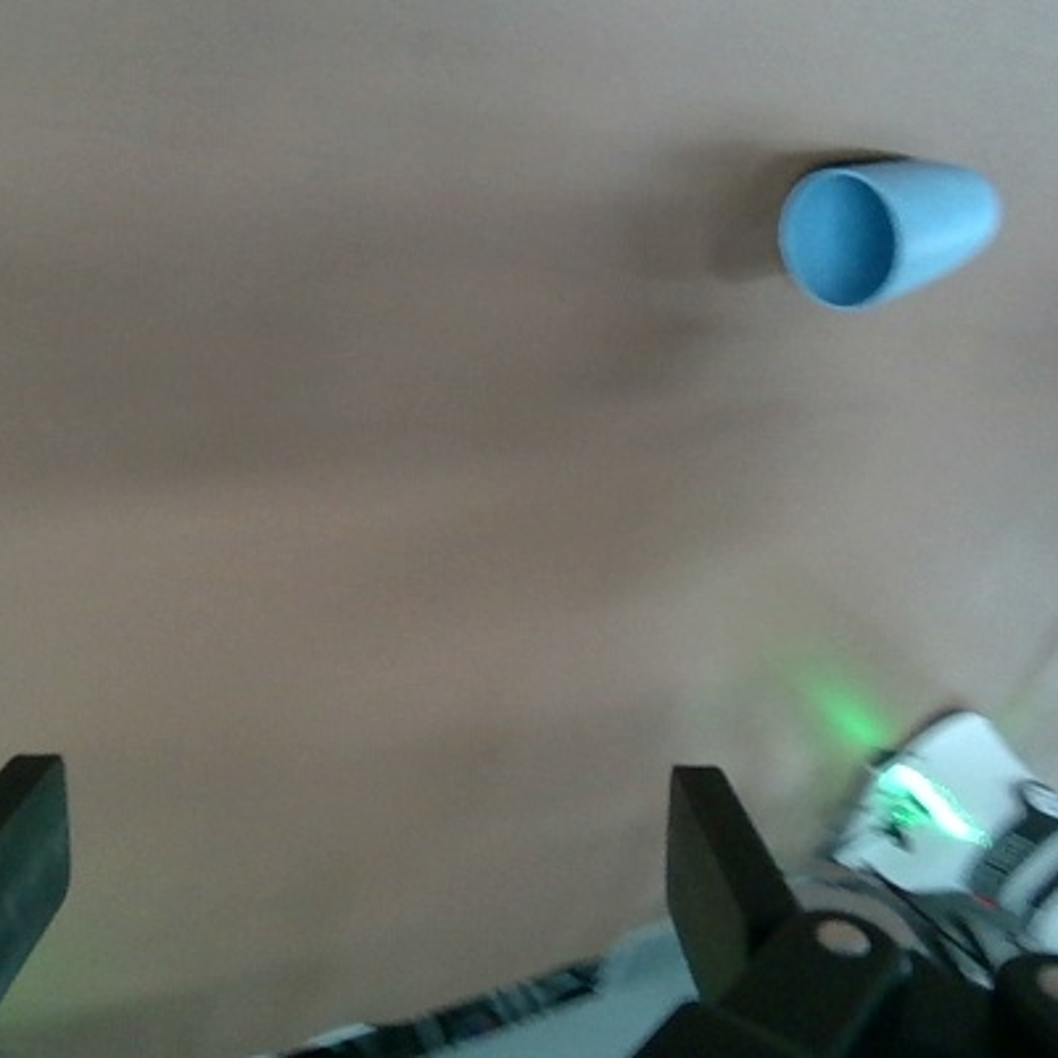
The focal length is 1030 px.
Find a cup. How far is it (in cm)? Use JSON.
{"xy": [874, 228], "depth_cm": 58.4}
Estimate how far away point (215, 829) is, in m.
0.644
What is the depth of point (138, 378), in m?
0.465
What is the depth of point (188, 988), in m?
0.720
